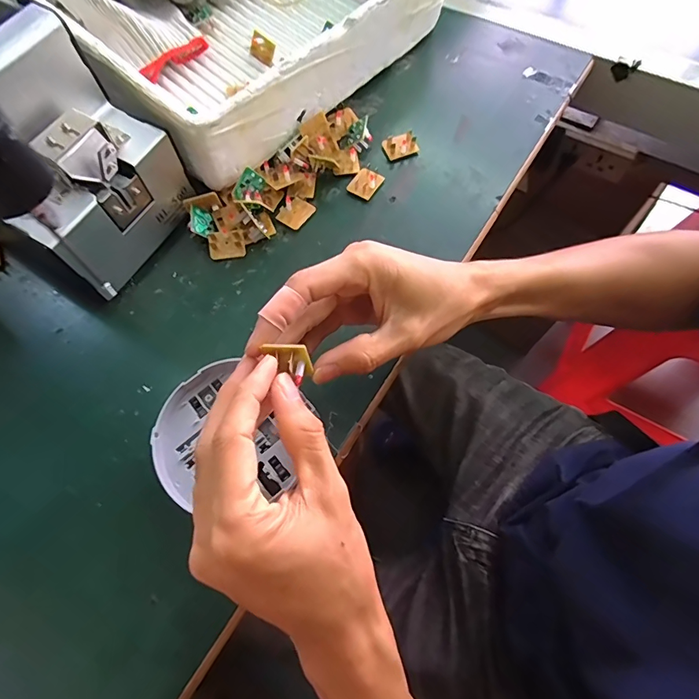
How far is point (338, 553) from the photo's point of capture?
194 mm

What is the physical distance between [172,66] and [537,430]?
0.541 m

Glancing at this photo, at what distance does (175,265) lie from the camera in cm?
37.0

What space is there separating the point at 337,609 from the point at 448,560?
11.83 inches

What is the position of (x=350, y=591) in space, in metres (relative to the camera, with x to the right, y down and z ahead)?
(0.000, 0.110, 0.195)

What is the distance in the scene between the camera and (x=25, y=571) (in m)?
0.342

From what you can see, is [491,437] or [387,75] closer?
[387,75]

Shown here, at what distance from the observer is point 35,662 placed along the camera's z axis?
1.010 feet

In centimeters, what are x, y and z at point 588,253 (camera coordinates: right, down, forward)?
(17.4, -7.0, 31.3)

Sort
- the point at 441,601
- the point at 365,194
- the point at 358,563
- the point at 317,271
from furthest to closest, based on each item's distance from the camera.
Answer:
the point at 441,601 > the point at 365,194 > the point at 317,271 > the point at 358,563

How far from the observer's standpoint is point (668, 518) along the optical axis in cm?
26.5

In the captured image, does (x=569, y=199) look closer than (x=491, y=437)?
No

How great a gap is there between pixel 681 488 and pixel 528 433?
8.87 inches

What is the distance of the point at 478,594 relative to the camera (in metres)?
0.428

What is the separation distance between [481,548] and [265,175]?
1.397 ft

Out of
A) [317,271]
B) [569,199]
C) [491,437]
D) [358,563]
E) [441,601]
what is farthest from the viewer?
[569,199]

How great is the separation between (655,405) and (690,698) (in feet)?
3.351

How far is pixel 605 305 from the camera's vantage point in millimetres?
317

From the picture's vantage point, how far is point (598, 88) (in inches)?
18.14

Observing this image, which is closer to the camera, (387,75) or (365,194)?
(365,194)

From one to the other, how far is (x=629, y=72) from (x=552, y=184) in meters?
0.346

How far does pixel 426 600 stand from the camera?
1.459 feet

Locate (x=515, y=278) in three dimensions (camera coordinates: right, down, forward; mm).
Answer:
(109, -46, 281)
